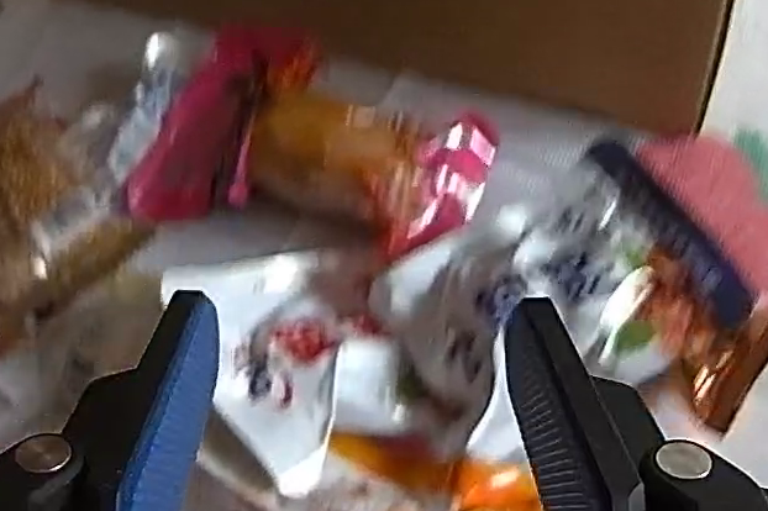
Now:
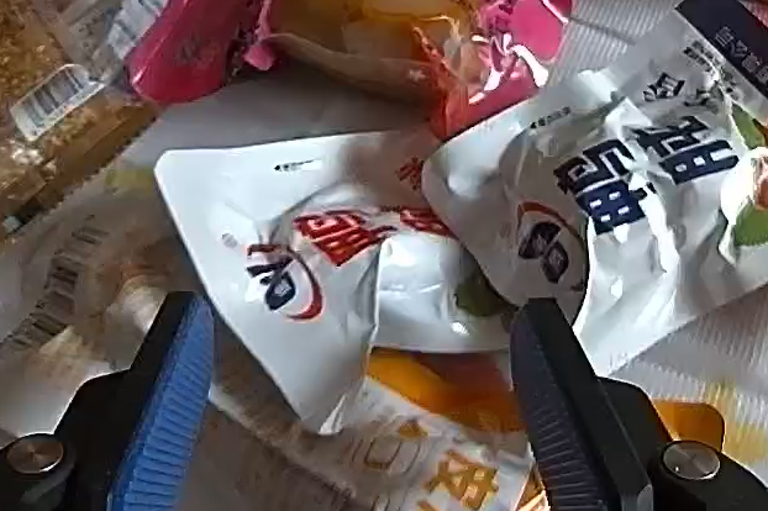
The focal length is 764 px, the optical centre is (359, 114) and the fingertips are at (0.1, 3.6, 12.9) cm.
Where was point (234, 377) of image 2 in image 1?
[221, 449]
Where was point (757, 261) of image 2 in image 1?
[633, 363]
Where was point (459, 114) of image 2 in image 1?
[400, 245]
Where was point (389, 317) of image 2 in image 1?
[344, 406]
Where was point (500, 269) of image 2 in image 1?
[430, 368]
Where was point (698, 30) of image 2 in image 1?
[600, 169]
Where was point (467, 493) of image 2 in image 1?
out of view
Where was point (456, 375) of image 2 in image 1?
[396, 449]
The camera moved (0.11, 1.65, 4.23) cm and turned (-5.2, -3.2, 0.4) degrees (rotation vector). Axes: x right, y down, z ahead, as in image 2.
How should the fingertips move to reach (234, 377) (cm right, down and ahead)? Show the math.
In image 1: (221, 449)
Lens distortion: too large to triangulate
Depth ≈ 13.3 cm
Right of the camera ≈ -2.3 cm
Down from the camera ≈ 4.8 cm
From the fingertips = (right, down, depth) - fingertips = (-2.3, 4.8, 13.3) - (0.1, 3.6, 12.9) = (-2.4, 1.2, 0.4) cm
Between the fingers? maybe
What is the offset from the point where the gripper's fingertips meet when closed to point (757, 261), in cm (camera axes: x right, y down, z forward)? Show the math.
In image 1: (633, 363)
Lens distortion: too large to triangulate
Depth ≈ 12.7 cm
Right of the camera ≈ 7.4 cm
Down from the camera ≈ 2.8 cm
From the fingertips = (right, down, depth) - fingertips = (7.4, 2.8, 12.7) - (0.1, 3.6, 12.9) = (7.3, -0.8, -0.2) cm
Between the fingers? no
